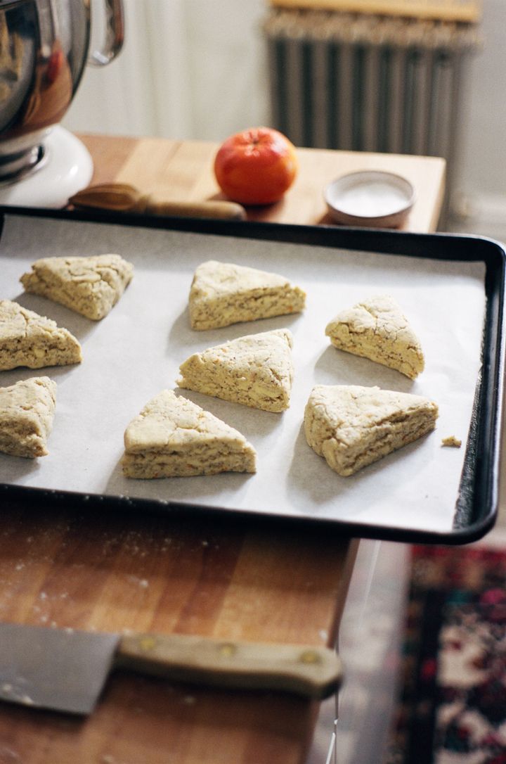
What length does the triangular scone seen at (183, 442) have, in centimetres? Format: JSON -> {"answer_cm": 9.3}
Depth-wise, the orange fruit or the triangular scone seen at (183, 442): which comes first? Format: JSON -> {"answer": "triangular scone"}
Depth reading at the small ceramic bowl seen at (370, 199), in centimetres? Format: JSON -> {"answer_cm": 116.0}
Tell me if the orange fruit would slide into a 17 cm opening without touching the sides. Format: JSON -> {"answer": true}
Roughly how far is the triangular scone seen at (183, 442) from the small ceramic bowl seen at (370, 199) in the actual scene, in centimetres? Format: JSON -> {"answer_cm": 35.6}
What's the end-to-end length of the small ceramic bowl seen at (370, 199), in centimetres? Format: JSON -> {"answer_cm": 8.0}
